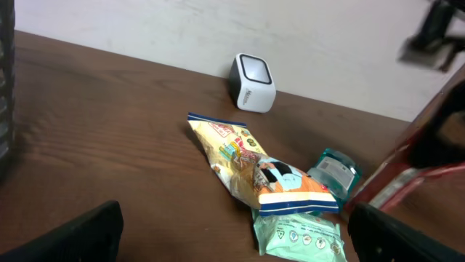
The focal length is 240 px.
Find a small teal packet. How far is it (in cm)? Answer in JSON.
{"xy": [299, 237], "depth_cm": 26.1}
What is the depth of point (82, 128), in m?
0.32
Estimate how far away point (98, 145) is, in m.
0.30
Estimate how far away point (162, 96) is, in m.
0.45
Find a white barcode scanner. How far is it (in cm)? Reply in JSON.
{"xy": [252, 90], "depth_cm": 49.0}
